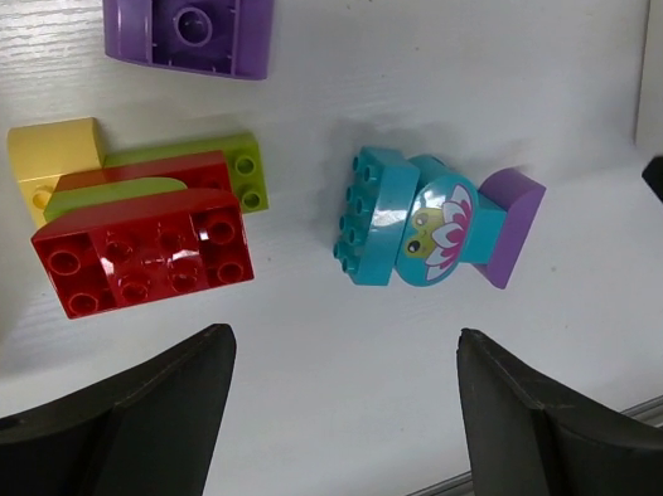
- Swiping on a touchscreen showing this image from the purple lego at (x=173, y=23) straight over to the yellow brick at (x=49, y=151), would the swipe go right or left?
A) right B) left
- B
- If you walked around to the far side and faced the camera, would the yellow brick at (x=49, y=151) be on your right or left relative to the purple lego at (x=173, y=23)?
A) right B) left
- A
